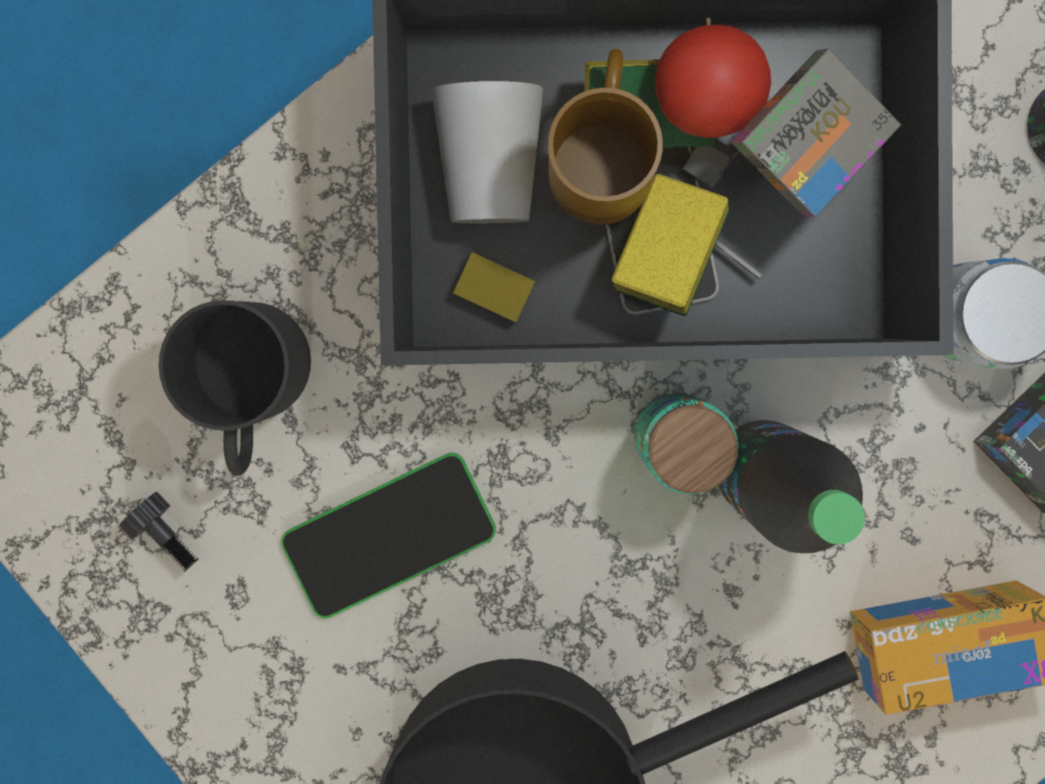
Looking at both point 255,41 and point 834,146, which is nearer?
point 834,146

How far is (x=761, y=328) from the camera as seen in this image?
3.957ft

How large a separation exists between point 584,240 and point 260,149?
0.849ft

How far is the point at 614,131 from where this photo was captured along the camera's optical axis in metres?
1.11

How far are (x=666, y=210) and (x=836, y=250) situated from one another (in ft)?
0.55

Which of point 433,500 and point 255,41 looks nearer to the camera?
point 433,500

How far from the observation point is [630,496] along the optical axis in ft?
3.99

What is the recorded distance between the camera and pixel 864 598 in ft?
4.00

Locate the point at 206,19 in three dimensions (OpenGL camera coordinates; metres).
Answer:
(-0.379, 0.447, -1.885)

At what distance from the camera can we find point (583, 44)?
1197mm

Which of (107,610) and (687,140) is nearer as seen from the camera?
(687,140)

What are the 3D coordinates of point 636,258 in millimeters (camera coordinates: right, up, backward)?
(80, 94, -1106)

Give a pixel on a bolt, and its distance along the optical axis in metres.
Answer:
(157,529), 1.193 metres

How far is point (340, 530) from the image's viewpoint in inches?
47.67

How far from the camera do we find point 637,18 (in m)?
1.17

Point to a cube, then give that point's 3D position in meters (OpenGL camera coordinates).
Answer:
(710, 162), at (0.139, 0.170, -1.161)

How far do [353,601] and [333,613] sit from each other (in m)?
0.02

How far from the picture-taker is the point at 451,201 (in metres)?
1.15

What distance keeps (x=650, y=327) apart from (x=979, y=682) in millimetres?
357
